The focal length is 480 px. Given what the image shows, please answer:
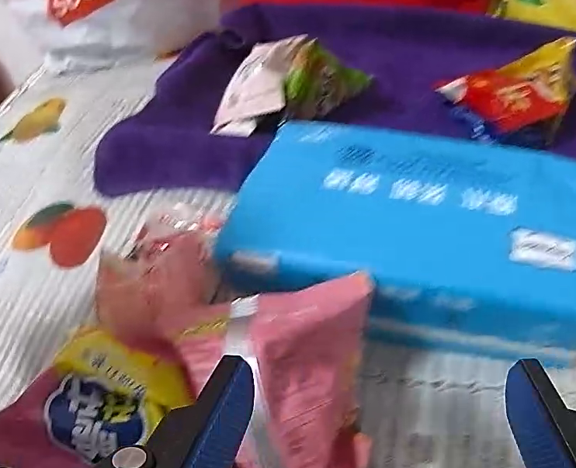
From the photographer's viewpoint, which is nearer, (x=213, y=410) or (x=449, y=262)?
(x=213, y=410)

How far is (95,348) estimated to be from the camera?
15.7 cm

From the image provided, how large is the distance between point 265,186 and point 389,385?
101 mm

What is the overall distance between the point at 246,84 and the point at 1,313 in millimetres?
218

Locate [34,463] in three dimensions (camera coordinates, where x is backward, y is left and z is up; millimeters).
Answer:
(-138, 94, -78)

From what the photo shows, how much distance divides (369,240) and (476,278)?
4.2cm

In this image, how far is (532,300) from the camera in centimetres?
15.0

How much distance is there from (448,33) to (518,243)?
26.9 centimetres

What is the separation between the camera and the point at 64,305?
0.848 feet

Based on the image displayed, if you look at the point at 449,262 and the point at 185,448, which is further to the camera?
the point at 449,262

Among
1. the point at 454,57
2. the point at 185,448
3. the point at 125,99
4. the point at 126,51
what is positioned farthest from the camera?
the point at 126,51

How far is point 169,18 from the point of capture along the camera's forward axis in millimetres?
421

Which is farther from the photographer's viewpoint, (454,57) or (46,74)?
(46,74)

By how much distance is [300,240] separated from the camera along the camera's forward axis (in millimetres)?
184

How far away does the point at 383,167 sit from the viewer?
19.8 cm

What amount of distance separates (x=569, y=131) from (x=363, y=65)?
173 mm

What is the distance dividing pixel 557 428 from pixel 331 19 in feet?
1.293

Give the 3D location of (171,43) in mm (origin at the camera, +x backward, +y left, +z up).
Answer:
(-446, 122, 188)

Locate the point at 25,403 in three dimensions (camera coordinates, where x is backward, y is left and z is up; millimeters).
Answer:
(-140, 93, -56)

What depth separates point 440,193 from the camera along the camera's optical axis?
18.3cm

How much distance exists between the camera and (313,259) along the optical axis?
0.179 metres

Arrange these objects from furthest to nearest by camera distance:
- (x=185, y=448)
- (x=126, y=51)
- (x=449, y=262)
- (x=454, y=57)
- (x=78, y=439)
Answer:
(x=126, y=51) → (x=454, y=57) → (x=449, y=262) → (x=78, y=439) → (x=185, y=448)

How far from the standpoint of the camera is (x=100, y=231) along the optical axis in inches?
11.55
